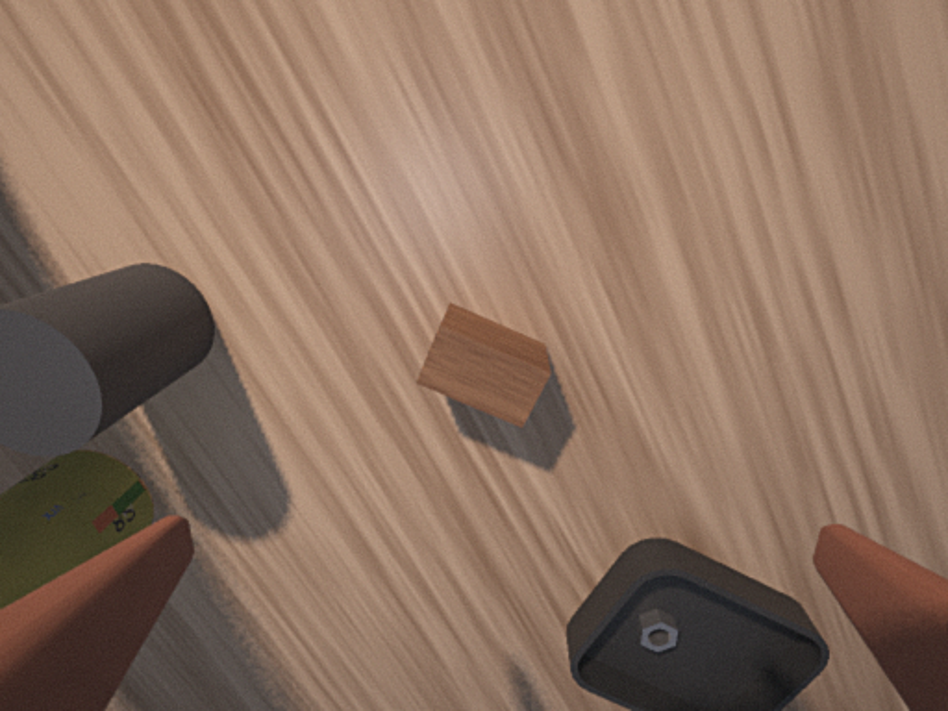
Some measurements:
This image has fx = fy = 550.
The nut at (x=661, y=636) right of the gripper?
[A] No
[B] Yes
[B]
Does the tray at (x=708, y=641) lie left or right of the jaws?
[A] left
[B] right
[B]
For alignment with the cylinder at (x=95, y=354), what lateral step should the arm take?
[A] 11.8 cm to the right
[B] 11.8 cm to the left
[B]
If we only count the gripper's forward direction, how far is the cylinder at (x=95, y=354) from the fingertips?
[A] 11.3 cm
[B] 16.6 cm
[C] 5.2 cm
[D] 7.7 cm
[D]
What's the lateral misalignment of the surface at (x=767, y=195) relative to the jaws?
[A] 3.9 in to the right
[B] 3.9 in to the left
[A]
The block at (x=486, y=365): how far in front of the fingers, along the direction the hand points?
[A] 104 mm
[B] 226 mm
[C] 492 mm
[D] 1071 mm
[A]
